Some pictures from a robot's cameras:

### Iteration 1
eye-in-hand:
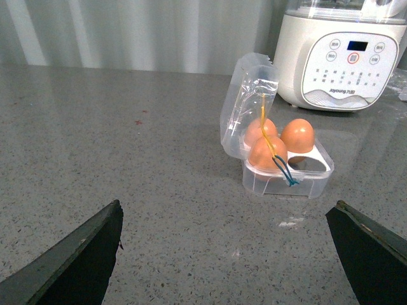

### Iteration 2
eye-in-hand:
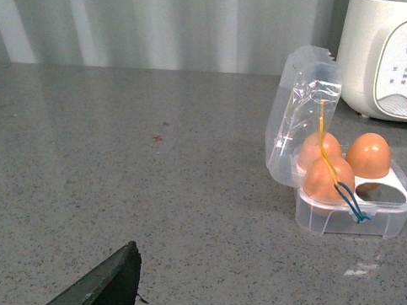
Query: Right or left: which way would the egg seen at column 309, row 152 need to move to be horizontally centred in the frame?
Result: Left
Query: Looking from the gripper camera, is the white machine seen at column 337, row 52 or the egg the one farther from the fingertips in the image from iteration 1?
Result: The white machine
